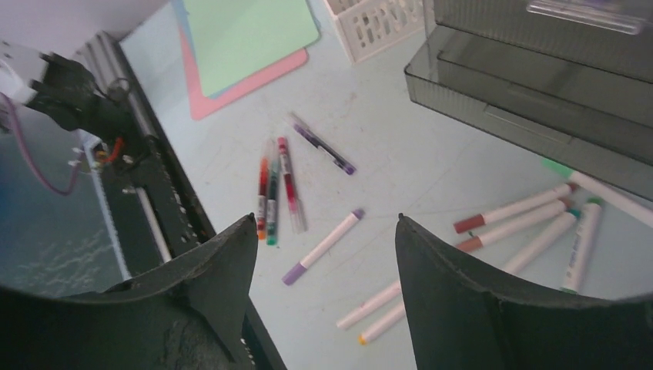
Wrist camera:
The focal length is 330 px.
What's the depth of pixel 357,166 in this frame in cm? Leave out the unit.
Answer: 42.3
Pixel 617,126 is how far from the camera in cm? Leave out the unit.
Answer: 29.9
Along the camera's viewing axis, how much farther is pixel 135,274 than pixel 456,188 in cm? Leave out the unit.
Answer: 10.0
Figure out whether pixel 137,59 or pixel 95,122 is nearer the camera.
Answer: pixel 95,122
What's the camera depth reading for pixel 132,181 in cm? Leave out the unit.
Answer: 54.3
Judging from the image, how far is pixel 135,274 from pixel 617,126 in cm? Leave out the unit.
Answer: 59.6
